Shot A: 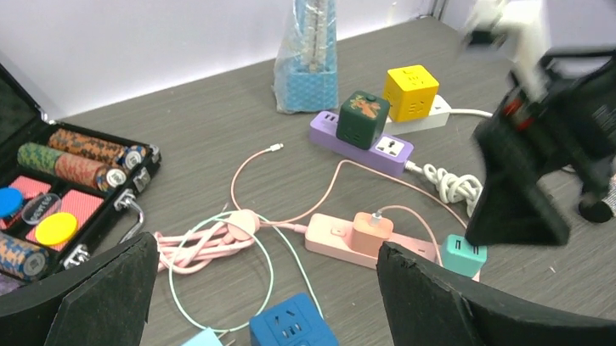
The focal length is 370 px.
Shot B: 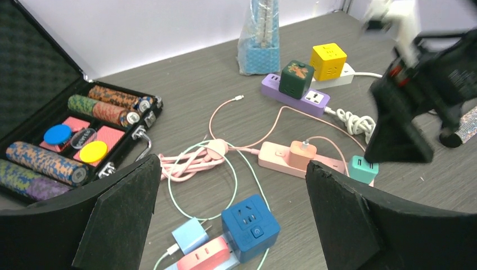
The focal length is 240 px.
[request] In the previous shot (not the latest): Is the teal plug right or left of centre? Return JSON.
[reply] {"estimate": "right"}
